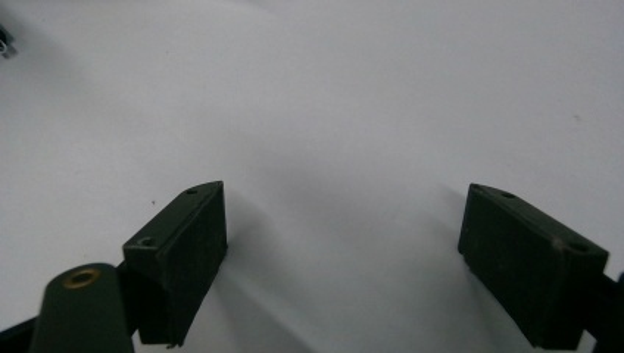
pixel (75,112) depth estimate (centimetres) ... 13.1
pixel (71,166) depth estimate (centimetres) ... 11.8
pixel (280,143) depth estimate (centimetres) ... 12.2
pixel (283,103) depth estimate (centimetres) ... 13.2
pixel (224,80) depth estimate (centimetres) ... 13.9
